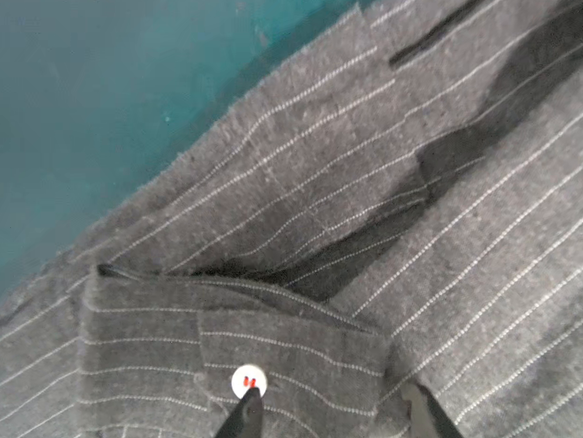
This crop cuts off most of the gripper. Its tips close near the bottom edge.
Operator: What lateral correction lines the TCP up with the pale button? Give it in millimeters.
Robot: Left: 29 millimetres
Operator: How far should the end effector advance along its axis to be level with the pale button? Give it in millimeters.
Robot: 15 millimetres
